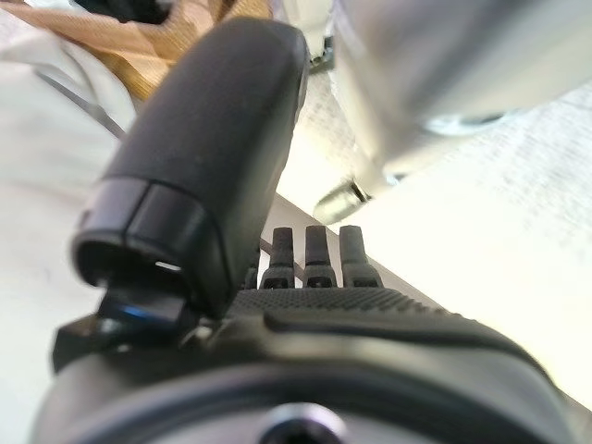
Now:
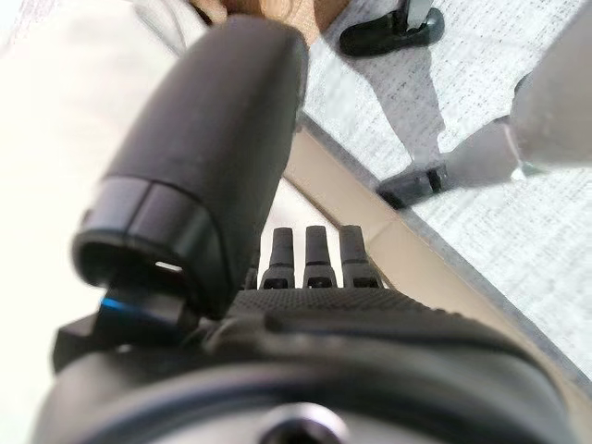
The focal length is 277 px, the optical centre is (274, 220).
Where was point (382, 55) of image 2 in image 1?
hidden
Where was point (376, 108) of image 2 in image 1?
hidden
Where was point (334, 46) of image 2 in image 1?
hidden
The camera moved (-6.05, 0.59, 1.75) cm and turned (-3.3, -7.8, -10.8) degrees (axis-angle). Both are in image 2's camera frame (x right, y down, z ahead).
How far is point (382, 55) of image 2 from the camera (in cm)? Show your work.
Match in image 1: hidden, so can't triangulate
Estimated depth ≈ 59.3 cm
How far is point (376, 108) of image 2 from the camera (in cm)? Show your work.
Match in image 1: hidden, so can't triangulate
Estimated depth ≈ 62.2 cm
